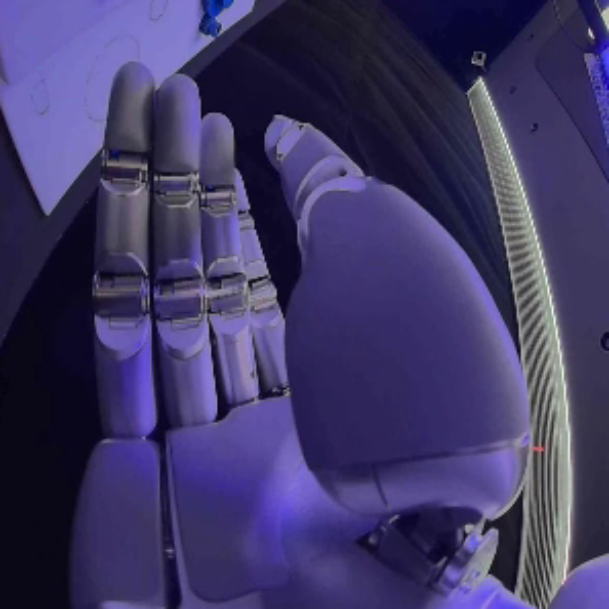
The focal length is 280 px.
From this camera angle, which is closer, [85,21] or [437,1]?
[85,21]

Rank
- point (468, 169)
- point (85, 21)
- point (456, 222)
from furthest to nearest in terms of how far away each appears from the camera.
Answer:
point (468, 169) > point (456, 222) > point (85, 21)

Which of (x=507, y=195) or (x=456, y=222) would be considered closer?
(x=456, y=222)

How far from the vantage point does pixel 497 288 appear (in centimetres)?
133.7

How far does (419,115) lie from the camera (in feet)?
4.288

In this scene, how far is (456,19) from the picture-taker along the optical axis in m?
1.777

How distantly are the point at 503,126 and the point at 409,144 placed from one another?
5.035 feet

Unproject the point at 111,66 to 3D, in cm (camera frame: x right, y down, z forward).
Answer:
(-15.4, -14.0, 14.8)

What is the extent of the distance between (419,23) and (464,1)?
0.523 m

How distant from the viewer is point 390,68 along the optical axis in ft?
4.214

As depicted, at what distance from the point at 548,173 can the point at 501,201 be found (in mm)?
409

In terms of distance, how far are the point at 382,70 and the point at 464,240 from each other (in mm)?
848

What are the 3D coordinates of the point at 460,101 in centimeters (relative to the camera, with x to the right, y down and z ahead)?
(145.1, -142.1, 196.8)

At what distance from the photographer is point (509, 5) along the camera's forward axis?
5.032 ft

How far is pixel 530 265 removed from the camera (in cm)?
142.5

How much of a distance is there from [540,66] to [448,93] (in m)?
0.916

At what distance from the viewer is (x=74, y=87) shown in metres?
0.123

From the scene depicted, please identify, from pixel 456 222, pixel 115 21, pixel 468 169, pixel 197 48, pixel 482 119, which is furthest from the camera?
pixel 482 119

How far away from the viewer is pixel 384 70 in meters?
1.220

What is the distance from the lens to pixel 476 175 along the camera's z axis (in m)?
1.616

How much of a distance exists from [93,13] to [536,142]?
2502 mm

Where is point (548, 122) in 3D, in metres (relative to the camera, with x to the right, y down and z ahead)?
(1.896, -1.004, 1.397)

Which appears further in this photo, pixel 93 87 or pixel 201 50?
pixel 201 50
